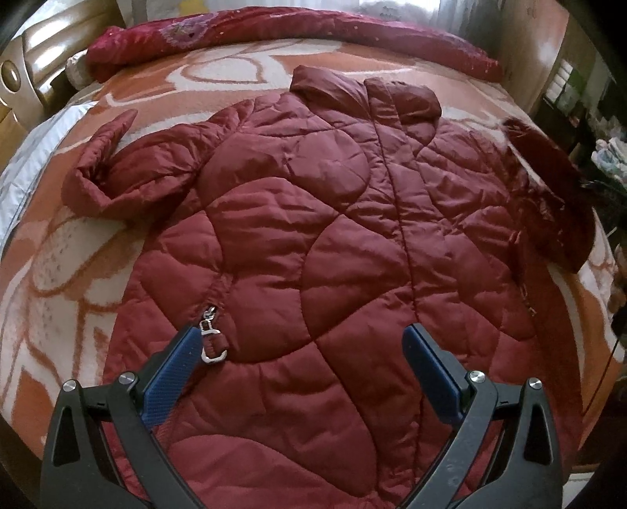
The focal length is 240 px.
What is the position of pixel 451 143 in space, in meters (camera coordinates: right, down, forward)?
(0.214, -0.162, 0.272)

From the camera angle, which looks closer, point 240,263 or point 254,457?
point 254,457

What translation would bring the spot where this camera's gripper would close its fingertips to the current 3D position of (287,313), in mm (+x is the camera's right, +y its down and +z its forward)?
(-10, 3, 29)

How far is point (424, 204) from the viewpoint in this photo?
213 millimetres

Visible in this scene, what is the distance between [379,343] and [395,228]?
3.91 inches

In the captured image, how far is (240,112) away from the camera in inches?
10.73

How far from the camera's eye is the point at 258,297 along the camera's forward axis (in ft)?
0.54

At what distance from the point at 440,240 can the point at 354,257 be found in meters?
0.09

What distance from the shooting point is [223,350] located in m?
0.14

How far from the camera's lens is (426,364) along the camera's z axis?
0.08 metres

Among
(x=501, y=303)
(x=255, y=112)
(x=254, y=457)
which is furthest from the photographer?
(x=255, y=112)

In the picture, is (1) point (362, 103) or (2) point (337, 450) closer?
(2) point (337, 450)

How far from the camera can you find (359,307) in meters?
0.16

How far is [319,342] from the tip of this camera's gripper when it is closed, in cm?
3.2

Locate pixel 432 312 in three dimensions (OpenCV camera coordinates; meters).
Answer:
(0.098, 0.042, 0.159)

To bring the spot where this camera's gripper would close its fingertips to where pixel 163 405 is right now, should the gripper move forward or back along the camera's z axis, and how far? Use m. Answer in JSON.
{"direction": "back", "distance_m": 0.065}

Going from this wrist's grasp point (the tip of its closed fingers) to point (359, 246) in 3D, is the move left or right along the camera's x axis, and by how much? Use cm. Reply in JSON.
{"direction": "right", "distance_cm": 4.4}

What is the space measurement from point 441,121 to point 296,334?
38.5 cm

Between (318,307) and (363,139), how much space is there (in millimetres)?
208

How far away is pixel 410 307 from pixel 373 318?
1.21 inches

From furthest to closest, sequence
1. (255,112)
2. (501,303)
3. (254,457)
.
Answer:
(255,112)
(501,303)
(254,457)

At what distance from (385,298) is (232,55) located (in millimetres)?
737

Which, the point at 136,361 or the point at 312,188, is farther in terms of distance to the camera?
the point at 312,188

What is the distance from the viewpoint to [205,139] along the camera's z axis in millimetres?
221

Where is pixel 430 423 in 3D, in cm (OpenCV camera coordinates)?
(9.0, 11.6, 12.1)

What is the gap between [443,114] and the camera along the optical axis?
37.1 cm

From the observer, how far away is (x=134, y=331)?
0.469 ft
